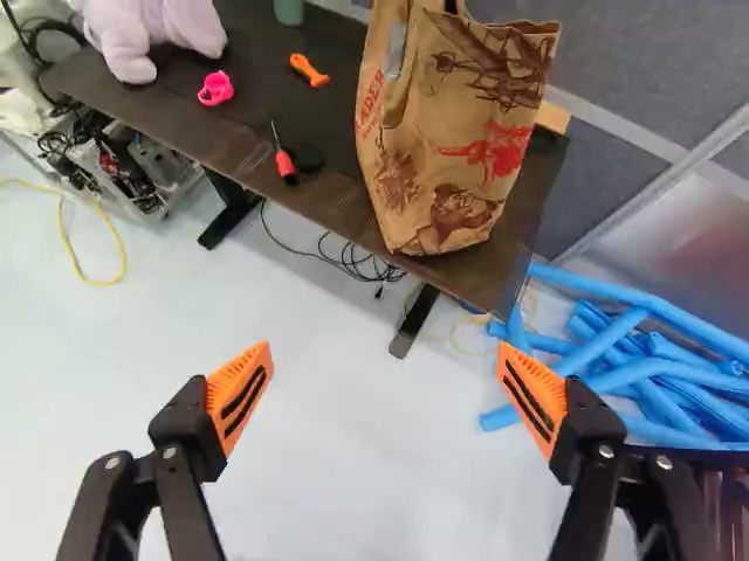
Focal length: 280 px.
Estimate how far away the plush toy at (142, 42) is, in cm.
56.6
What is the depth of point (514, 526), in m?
0.867
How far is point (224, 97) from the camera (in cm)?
55.9
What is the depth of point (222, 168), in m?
0.502
